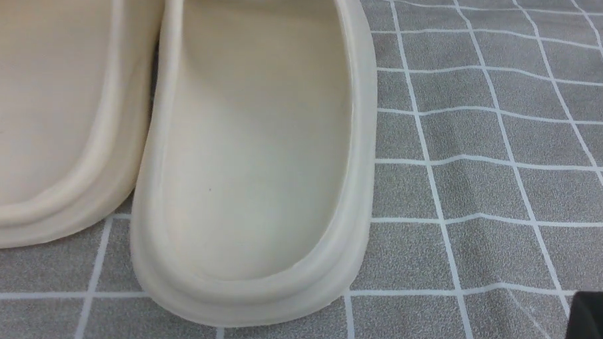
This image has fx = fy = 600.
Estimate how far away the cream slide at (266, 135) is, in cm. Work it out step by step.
Real span ≈ 9.1 cm
Opposite edges: (151, 121), (374, 148)
Apparent span = √((374 − 151)² + (148 − 121)²) = 225 px
Distance = focal length × real span / apparent span = 600 × 9.1 / 225 = 24.3 cm
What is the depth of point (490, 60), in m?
0.376
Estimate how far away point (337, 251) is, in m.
0.219
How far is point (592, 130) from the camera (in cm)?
34.7
